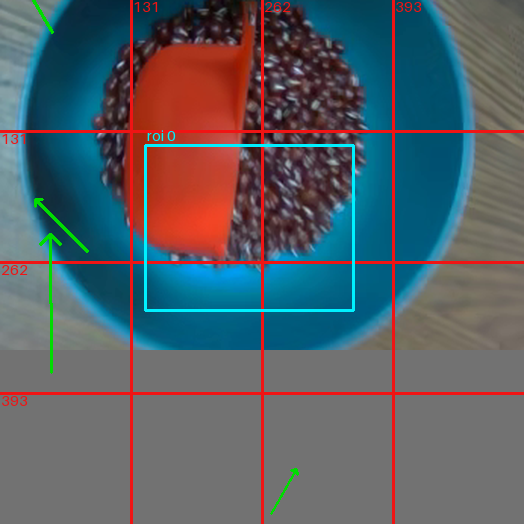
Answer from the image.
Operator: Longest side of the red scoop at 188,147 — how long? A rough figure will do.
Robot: 6 cm.
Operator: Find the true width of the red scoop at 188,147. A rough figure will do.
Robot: 3 cm.
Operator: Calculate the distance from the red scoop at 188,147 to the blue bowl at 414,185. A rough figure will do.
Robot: 13 cm.
